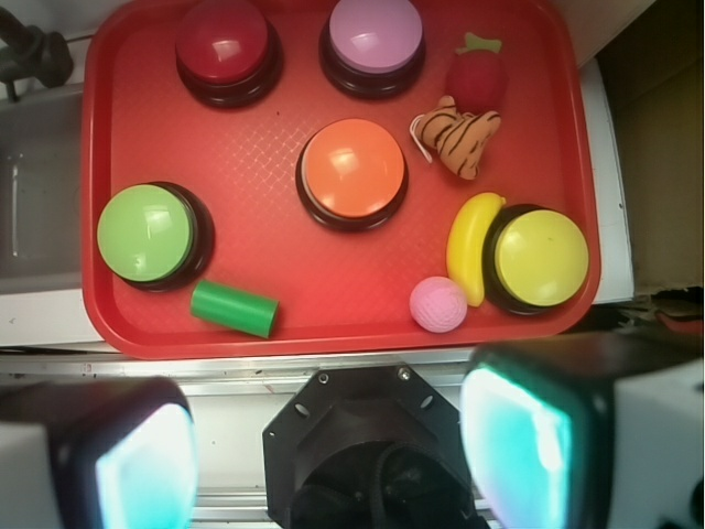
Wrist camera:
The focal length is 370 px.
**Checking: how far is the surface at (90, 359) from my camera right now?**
About 28.4 centimeters.

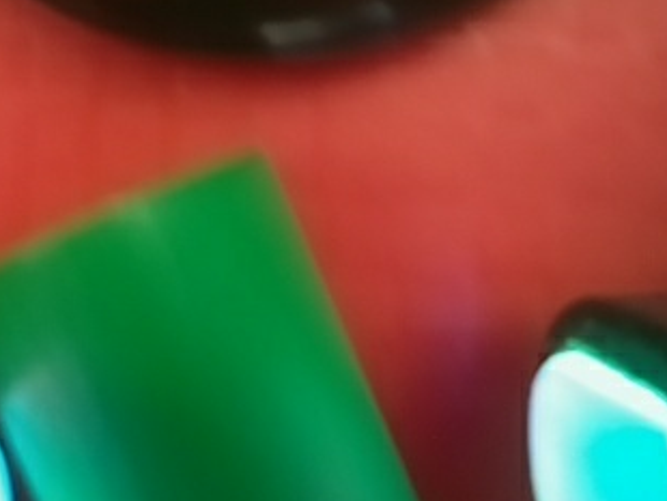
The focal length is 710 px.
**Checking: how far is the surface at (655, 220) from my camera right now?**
About 8.0 centimeters.

